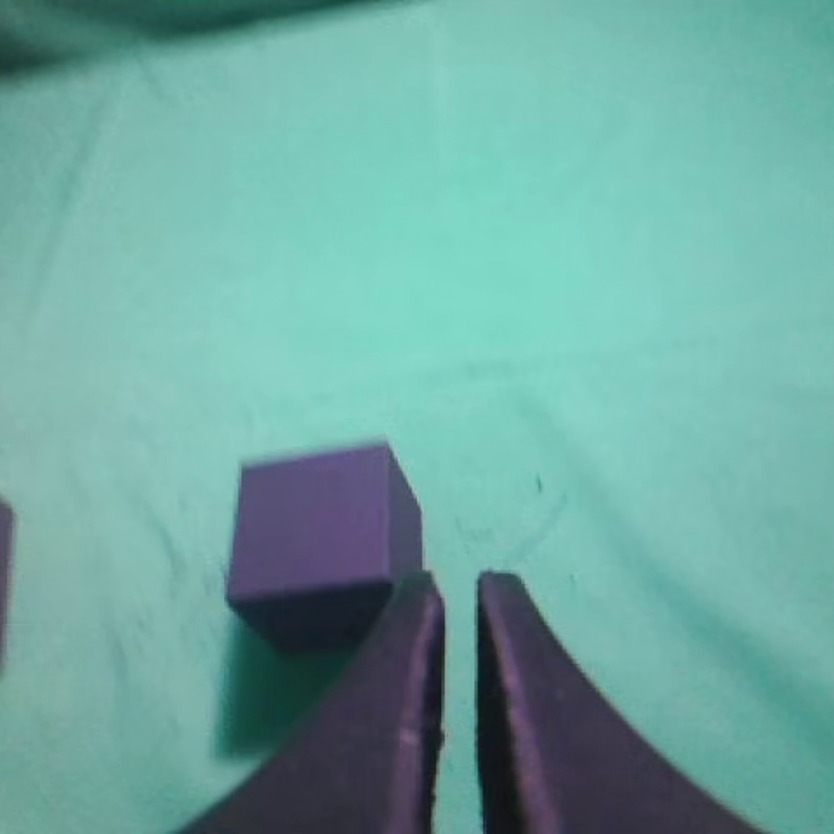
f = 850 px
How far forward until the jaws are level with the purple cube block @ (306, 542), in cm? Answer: Still 14.4 cm.
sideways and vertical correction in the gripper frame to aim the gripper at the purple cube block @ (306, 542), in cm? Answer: You'd move 4.7 cm left and 9.6 cm down.
